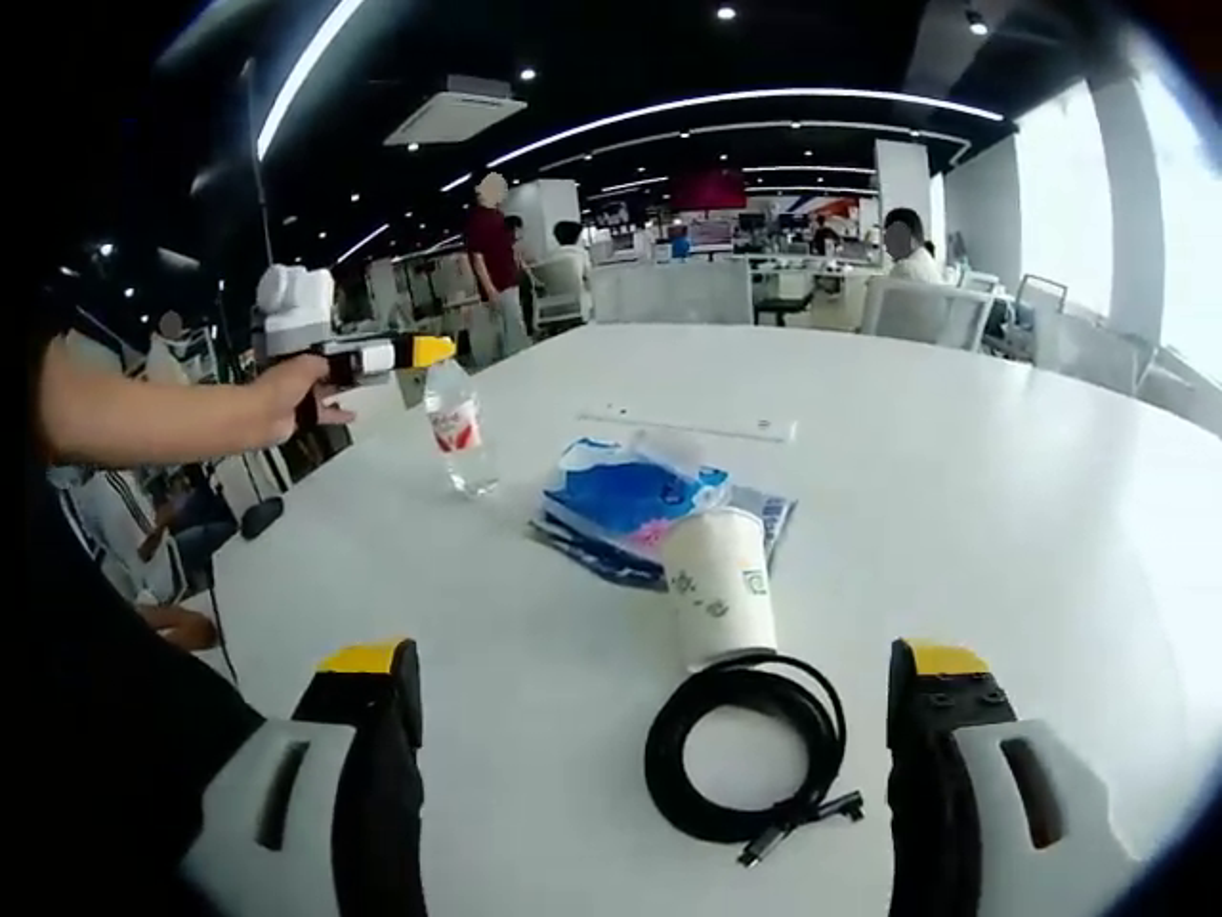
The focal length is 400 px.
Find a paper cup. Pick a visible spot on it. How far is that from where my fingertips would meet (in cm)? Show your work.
Where the fingertips would meet: pixel (674, 629), depth ~ 12.8 cm
Paper cup: pixel (715, 562), depth ~ 21.5 cm
Ahead = object depth - fingertip depth = 21.5 - 12.8 = 8.7 cm
Right of the fingertips ~ 2.9 cm
Down from the fingertips ~ -0.2 cm
Distance = sqrt(ahead**2 + right**2 + down**2) = sqrt(8.7**2 + 2.9**2 + (-0.2)**2) = 9.2 cm
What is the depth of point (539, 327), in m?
3.031
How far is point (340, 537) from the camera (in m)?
0.389
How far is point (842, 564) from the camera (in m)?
0.284
